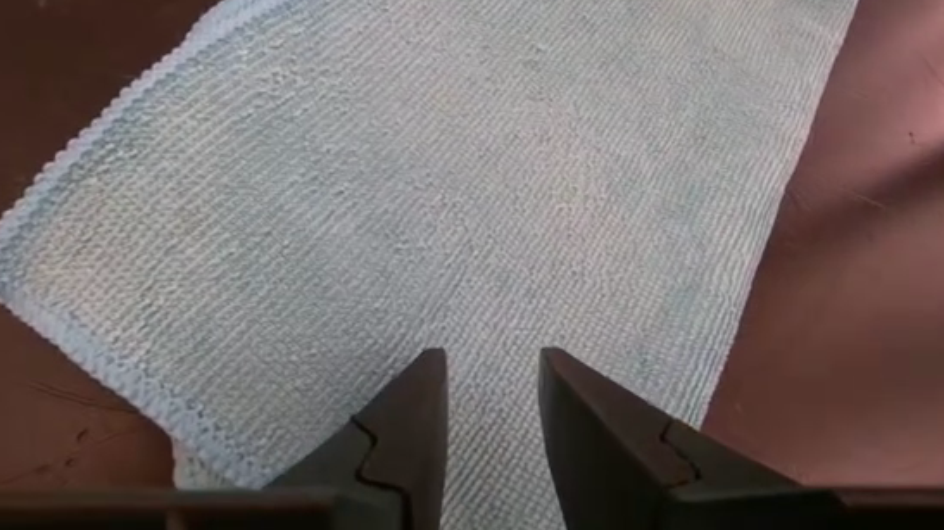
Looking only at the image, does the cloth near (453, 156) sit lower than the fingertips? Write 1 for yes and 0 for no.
0.
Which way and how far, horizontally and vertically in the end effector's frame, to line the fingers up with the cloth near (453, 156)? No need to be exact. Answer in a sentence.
To center the cloth near (453, 156) on the tool axis, the gripper moves 1 centimeter to the left and 4 centimeters up.
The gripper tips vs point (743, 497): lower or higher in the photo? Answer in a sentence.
The gripper tips are higher in the photo.
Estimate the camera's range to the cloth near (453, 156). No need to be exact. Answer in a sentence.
The distance between the lens and the cloth is 14 centimeters.
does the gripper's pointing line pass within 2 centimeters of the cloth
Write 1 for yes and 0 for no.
0
